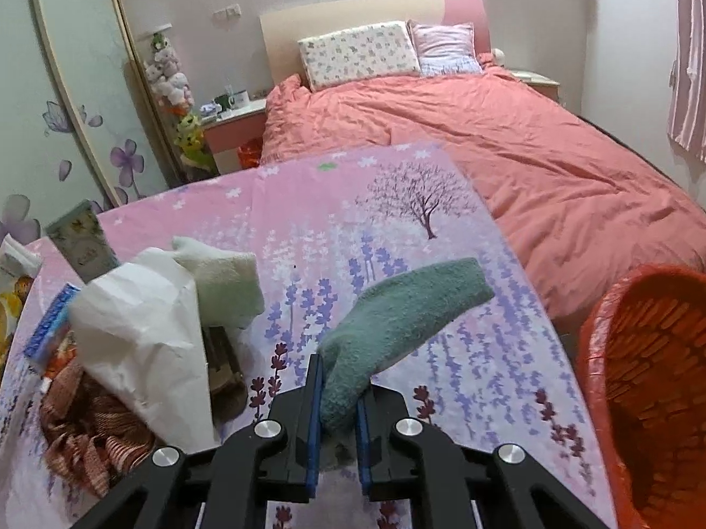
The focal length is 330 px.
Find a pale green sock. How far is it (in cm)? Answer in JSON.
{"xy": [221, 282], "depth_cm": 17.7}
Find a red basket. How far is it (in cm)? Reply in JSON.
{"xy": [603, 352], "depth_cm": 16.4}
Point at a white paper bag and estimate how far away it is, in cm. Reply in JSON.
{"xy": [151, 331], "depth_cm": 14.8}
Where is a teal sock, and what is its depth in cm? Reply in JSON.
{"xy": [393, 320], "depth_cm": 11.3}
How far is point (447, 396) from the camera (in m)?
0.164
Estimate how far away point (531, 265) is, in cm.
53.6
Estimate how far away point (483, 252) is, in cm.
23.4
